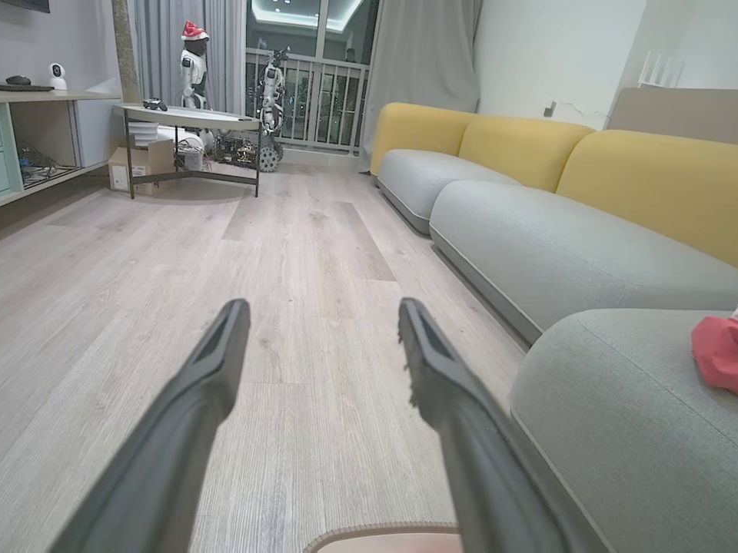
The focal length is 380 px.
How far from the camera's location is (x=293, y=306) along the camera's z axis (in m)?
1.199

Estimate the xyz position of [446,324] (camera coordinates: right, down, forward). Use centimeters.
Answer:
(24.7, 15.5, 126.0)

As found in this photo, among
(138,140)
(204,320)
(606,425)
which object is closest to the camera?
(606,425)

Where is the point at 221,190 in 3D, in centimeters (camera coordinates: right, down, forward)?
(-95.0, -55.2, 232.6)

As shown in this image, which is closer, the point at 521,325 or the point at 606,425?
the point at 606,425

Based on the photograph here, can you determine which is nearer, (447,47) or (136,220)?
(136,220)

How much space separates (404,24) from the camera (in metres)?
3.321

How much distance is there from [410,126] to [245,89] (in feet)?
5.537

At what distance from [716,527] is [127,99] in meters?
3.082

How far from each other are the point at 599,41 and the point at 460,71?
1468 millimetres

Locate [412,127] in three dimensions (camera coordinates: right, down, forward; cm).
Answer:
(32.6, -114.6, 288.4)

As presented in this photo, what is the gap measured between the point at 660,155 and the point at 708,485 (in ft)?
4.637

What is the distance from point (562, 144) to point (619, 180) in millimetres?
440

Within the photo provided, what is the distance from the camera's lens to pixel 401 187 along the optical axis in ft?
7.730

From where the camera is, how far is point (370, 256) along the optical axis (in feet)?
5.564

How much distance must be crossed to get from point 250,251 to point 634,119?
1958 mm

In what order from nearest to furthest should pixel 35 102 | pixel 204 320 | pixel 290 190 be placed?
pixel 204 320 < pixel 35 102 < pixel 290 190

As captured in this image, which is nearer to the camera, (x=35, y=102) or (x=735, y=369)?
(x=735, y=369)

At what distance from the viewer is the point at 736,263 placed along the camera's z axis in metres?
1.161

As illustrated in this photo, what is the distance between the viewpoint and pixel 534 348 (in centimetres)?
73.2

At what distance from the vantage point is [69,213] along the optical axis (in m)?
1.599

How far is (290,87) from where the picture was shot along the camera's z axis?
3630 millimetres

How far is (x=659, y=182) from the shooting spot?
1432 millimetres
